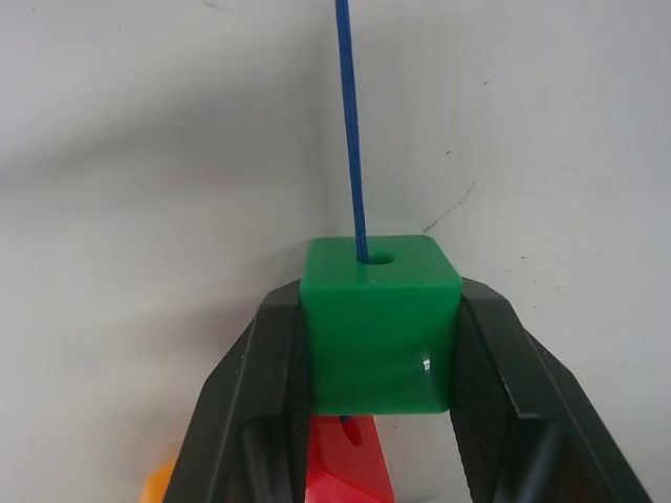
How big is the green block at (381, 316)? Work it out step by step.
True size ≈ 3.6 cm
Edges: (379, 237), (384, 413)
Apparent size = √((384 - 379)² + (413 - 237)²) = 176 px
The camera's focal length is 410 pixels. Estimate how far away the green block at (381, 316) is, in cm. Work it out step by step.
Depth = focal length · true size / apparent size = 410 · 3.6 / 176 = 8.4 cm
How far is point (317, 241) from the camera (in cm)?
9.4
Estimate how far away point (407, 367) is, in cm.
8.0
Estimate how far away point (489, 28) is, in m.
0.086
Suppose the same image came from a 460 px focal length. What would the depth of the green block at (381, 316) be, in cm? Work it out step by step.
Depth = focal length · true size / apparent size = 460 · 3.6 / 176 = 9.4 cm
